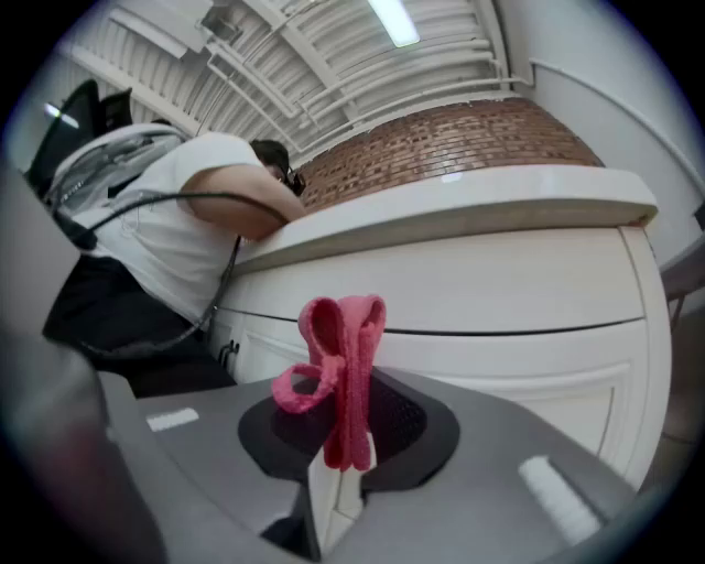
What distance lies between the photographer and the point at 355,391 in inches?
3.36

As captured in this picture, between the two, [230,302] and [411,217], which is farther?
[230,302]

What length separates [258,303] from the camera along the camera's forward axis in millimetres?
290

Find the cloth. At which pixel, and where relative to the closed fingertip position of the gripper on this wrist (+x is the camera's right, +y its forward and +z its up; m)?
[343, 376], offset (0.001, -0.023, 0.002)

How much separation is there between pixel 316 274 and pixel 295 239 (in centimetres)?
5.7

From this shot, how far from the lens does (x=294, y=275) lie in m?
0.255

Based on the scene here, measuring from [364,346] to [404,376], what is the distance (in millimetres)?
29

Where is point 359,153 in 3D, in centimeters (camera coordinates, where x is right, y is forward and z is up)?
(4.7, 119.2, 107.5)

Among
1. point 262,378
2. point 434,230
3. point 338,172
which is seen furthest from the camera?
point 338,172

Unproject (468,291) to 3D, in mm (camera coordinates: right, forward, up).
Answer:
(98, 126, -8)

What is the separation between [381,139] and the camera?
44.57 inches

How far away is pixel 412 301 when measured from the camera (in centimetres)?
15.0

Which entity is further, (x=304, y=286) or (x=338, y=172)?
(x=338, y=172)

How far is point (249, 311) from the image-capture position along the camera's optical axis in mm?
301

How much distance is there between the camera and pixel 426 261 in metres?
0.155

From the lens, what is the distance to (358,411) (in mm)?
85

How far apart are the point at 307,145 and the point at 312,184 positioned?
2.582 feet

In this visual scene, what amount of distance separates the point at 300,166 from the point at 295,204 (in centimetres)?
204.4
